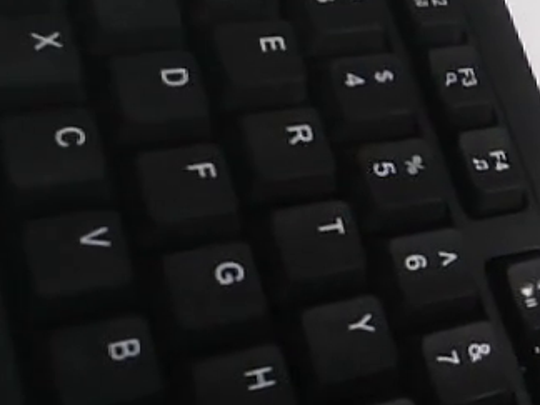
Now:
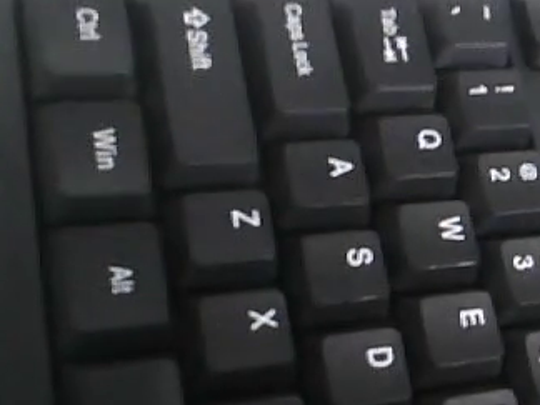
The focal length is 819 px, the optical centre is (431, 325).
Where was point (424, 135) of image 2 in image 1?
out of view
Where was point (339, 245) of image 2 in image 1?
out of view
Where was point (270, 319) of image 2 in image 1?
[55, 40]
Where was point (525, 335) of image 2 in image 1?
[329, 61]
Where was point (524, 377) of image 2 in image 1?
[330, 101]
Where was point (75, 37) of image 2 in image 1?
out of view
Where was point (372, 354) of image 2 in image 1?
[166, 74]
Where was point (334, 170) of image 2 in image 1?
out of view
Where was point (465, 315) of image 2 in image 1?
[265, 42]
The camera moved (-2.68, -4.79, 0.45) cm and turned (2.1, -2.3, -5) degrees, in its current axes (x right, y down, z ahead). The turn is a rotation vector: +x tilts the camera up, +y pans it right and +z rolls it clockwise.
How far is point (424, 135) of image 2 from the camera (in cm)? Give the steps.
Same point in image 1: out of view, so can't triangulate
Depth by eye ≈ 16.3 cm
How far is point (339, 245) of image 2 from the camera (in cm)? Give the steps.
Same point in image 1: out of view, so can't triangulate
Depth by eye ≈ 15.0 cm
